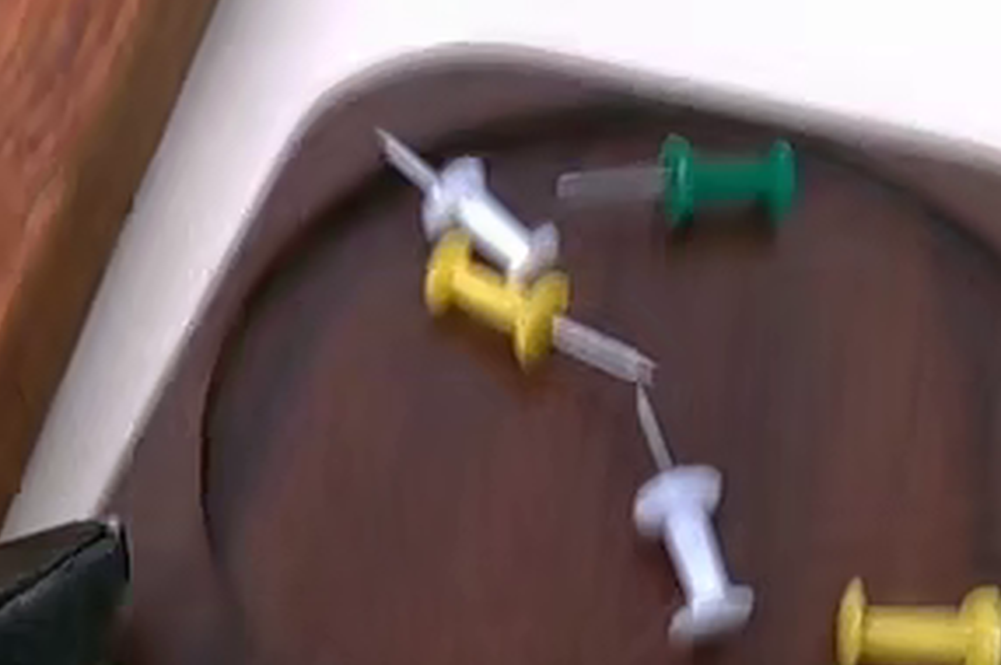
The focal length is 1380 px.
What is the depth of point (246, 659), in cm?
11.2
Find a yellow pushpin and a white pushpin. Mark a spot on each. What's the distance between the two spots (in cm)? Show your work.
Yellow pushpin: at (456, 281), depth ≈ 13.2 cm
White pushpin: at (456, 201), depth ≈ 13.6 cm
Gap across the image ≈ 0.8 cm
Depth gap = 13.6 - 13.2 = 0.4 cm
Straight-line distance = √(gap across the image² + depth gap²) = √(0.8² + 0.4²) = 0.9 cm
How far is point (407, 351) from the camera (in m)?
0.13
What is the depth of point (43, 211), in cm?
13.2
